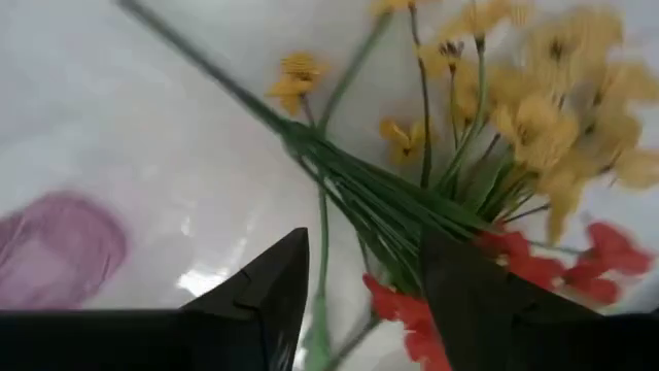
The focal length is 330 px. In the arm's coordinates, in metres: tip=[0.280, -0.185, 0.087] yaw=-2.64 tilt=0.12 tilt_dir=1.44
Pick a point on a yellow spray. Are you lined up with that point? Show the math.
Yellow spray: pixel (535, 98)
Going straight down, the gripper lands at: (364, 152)
Error right in the picture: about 0.081 m
Error up in the picture: about 0.033 m
Picture right, in the arm's axes = (cos(yaw), sin(yaw)) = (cos(-2.64), sin(-2.64)) = (-0.877, -0.481)
Picture up, in the arm's axes = (-sin(yaw), cos(yaw)) = (0.481, -0.877)
Move = error right * picture right + error up * picture up = 0.081 * (-0.877, -0.481) + 0.033 * (0.481, -0.877) = (-0.055, -0.068) m
New position = tip + move = (0.280, -0.185) + (-0.055, -0.068) = (0.225, -0.253) m
Length of the move = sqrt((-0.055)^2 + (-0.068)^2) = 0.087 m
Lined up (within 0.02 m)? 0.087 >= 0.02, so no
